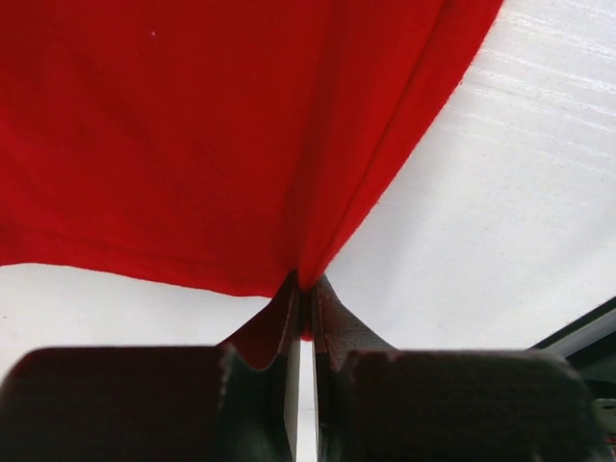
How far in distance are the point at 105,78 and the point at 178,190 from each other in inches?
1.42

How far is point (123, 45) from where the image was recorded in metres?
0.084

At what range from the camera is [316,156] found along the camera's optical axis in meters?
0.103

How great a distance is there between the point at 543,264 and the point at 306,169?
0.090 m

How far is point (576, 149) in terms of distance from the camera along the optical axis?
0.308 ft

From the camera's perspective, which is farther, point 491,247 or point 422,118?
point 491,247

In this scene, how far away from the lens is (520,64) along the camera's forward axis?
7.9 cm

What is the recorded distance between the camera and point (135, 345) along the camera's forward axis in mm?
210

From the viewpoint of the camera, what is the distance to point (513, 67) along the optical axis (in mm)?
80

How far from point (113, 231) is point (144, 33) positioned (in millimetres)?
72

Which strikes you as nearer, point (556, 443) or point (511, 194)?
point (556, 443)

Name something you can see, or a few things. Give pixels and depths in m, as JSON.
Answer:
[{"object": "red cloth", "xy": [192, 145], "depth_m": 0.103}]

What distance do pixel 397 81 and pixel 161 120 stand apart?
0.060 metres

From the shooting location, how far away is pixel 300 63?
0.086m

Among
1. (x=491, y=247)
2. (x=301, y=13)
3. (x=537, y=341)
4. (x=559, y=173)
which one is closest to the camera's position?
(x=301, y=13)

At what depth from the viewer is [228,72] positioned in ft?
0.288

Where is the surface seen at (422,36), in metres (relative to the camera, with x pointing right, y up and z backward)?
(0.023, 0.042, -0.079)

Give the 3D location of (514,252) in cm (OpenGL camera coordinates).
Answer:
(6.8, -0.5, -12.6)
